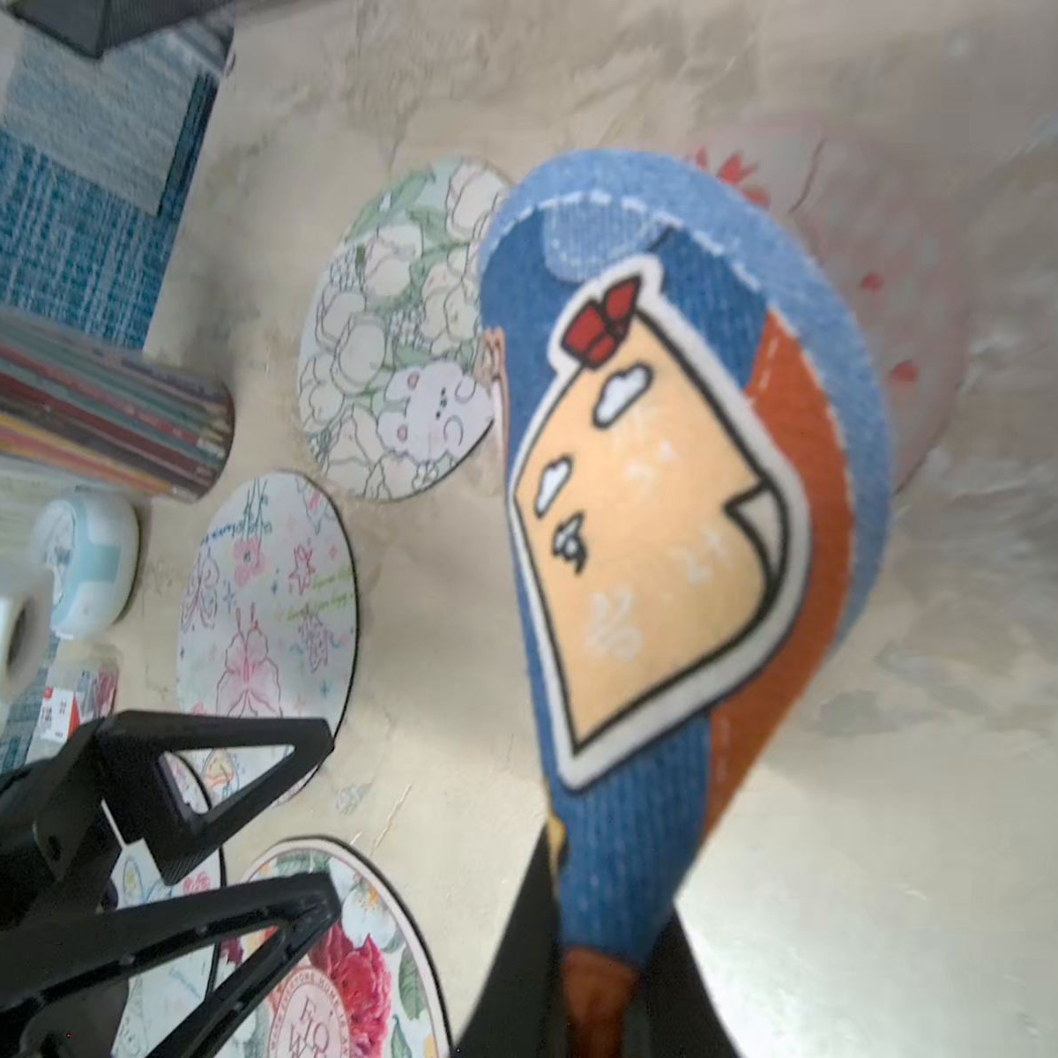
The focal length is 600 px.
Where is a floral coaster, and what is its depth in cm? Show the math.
Position in the image: (393, 380)
Edge pixels: (390, 499), (410, 174)
Apparent size = sqrt((410 - 390)^2 + (499 - 174)^2) = 326 px
Actual size: about 18.1 cm
Depth = focal length * actual size / apparent size = 600 * 18.1 / 326 = 33.3 cm
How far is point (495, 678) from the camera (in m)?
0.271
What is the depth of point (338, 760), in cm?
31.3
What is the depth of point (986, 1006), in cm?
17.1
